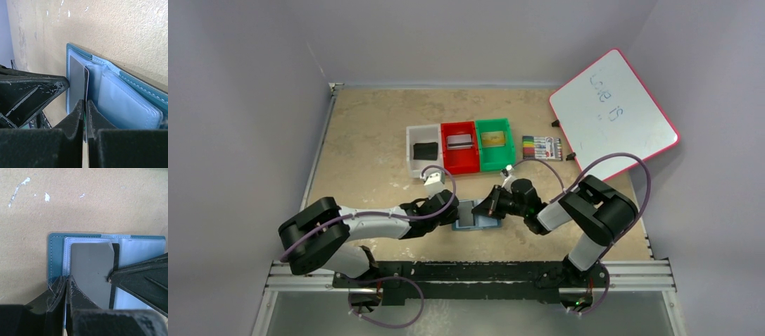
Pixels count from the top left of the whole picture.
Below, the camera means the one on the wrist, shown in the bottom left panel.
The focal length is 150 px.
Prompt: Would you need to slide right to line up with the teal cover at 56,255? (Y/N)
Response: N

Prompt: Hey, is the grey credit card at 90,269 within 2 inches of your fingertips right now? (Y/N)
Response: Y

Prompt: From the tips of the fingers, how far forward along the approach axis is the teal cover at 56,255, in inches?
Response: 0.7

